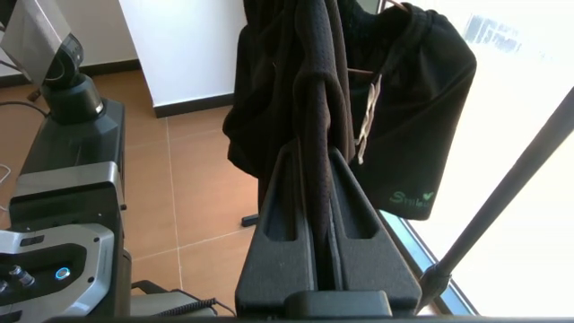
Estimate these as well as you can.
### Along the viewing direction, how far away is the spot at 241,245? Answer in a sentence.
The spot at 241,245 is at a depth of 1.373 m.

### Need the farther of the spot at 404,43 and the spot at 173,273 from the camera. Answer in a sentence.
Checking the spot at 404,43 against the spot at 173,273, the farther from the camera turns out to be the spot at 173,273.

### What's the straight distance from the spot at 404,43 over to the spot at 173,273? Answer in a sentence.
Measured in 3D, the distance from the spot at 404,43 to the spot at 173,273 is 1.274 m.

### What depth does the camera see the spot at 508,302 at? Answer in a sentence.
From the lens, the spot at 508,302 is about 1.114 m away.

### Report the depth value at the spot at 39,248. Answer in a sentence.
Looking through the camera, the spot at 39,248 is about 0.399 m away.

### Looking at this photo, what's the depth of the spot at 262,241? Answer in a sentence.
The distance from the camera to the spot at 262,241 is 0.085 m.

